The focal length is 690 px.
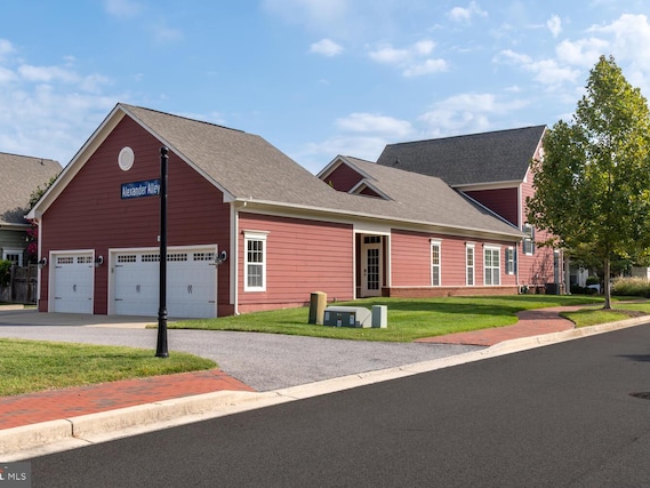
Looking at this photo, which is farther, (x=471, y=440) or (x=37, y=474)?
(x=471, y=440)

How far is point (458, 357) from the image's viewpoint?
13.3m

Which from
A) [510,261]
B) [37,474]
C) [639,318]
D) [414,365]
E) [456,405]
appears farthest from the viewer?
[510,261]

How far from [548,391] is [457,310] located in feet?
44.0

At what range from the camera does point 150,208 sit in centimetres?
2433

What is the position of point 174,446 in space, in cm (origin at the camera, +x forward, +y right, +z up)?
(681, -148, -199)

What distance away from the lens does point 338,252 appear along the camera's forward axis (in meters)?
26.3

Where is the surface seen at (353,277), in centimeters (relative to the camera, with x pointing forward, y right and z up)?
(2717, 112, -130)

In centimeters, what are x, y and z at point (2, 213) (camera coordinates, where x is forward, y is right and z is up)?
(3778, -1763, 169)

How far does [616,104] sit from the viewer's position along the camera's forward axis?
24.6m

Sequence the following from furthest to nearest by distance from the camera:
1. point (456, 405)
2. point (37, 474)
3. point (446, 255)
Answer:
point (446, 255) → point (456, 405) → point (37, 474)

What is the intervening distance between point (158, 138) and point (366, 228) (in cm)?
882

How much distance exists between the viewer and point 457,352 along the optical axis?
13.8 metres

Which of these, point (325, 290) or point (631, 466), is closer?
point (631, 466)

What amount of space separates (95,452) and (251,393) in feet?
9.73

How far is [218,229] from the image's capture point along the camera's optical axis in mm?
22293

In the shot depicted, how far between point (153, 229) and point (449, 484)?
19.9 metres

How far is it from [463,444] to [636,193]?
19.8 m

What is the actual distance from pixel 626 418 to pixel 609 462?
80.4 inches

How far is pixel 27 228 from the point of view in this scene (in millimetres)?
38232

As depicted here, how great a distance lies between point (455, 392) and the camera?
9.66 m

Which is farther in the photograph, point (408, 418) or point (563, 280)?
point (563, 280)

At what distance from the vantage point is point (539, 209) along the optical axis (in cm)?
2664
